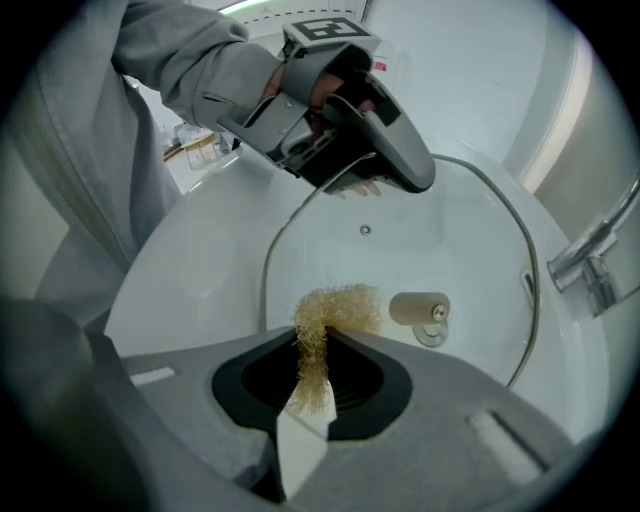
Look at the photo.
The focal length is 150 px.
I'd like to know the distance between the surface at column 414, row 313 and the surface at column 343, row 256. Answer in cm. 14.2 centimeters
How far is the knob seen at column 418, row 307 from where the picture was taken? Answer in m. 0.127 meters
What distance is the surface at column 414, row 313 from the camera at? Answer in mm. 128 millimeters
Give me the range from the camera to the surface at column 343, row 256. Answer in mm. 248 millimeters
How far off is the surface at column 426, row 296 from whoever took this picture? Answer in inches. 5.1 inches
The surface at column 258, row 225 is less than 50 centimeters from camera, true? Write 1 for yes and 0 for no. 1
